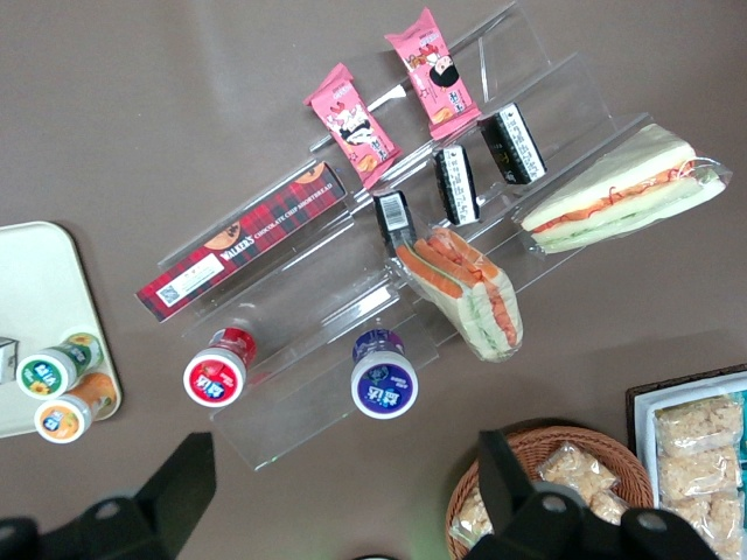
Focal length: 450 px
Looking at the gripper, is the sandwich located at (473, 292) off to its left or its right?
Right
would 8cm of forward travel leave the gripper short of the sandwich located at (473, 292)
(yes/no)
Yes
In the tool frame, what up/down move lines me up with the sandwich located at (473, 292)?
Up by 2.2cm
